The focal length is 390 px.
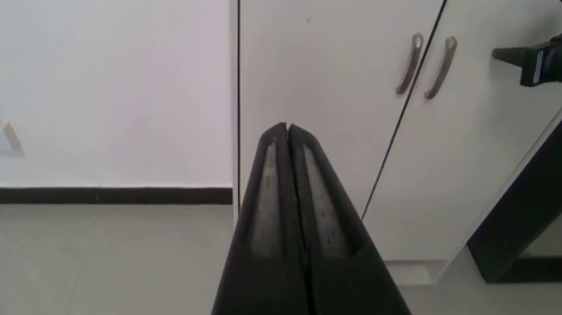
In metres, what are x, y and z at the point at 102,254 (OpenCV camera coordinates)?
(-0.463, 0.252, 0.989)

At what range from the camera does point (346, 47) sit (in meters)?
0.490

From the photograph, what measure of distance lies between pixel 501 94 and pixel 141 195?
87.3 cm

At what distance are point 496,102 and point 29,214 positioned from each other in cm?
112.9

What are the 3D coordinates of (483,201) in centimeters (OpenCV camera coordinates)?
(38.3, 8.3, 77.0)

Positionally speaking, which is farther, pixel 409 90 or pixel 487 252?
pixel 487 252

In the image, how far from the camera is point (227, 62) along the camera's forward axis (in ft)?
2.563

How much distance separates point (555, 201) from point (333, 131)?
530 millimetres

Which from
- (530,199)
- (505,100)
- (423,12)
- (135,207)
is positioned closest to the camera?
(423,12)

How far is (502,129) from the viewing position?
63.2 cm

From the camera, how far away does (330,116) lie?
0.572m

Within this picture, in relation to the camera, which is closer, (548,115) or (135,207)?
(548,115)

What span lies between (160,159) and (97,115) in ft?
0.625

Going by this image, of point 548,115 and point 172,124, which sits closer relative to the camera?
point 548,115

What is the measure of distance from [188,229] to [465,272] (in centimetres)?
74.8

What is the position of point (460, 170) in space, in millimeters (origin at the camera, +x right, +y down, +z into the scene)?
(308, 21, 695)

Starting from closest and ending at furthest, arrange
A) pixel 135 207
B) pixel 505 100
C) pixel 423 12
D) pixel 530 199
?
pixel 423 12, pixel 505 100, pixel 530 199, pixel 135 207

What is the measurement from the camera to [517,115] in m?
0.611

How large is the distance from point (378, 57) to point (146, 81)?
0.515 meters

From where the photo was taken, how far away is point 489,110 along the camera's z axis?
0.599 m

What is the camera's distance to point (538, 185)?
0.855m

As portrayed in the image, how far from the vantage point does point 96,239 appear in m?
1.014

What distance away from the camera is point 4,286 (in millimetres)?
917
